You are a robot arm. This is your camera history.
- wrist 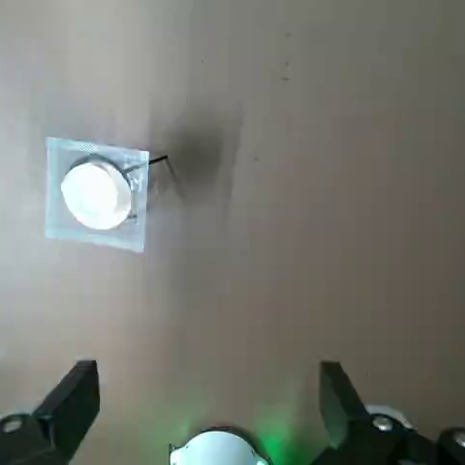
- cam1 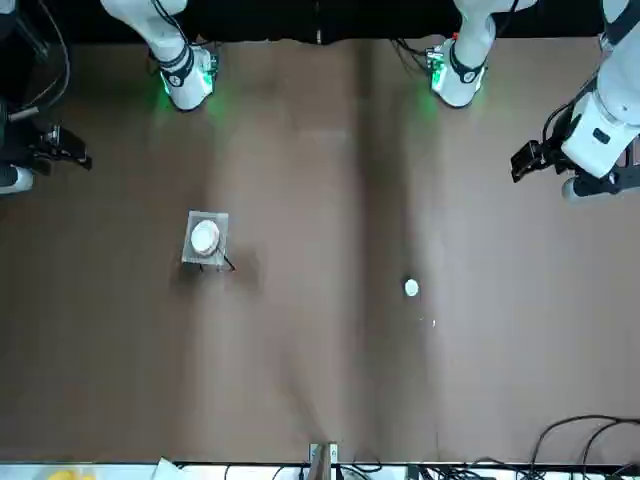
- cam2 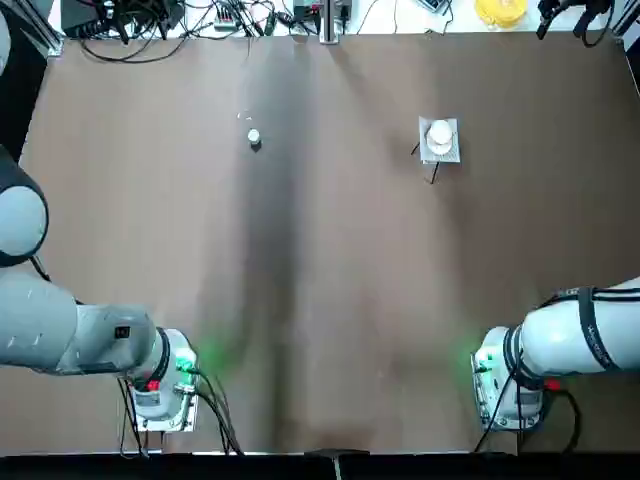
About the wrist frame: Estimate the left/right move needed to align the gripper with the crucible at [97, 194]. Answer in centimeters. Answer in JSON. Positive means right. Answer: {"right_cm": -15.5}
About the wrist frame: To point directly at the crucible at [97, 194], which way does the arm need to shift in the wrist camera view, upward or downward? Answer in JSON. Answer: {"value": "up"}
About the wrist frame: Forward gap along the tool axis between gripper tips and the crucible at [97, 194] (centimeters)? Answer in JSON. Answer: {"value_cm": 30.2}
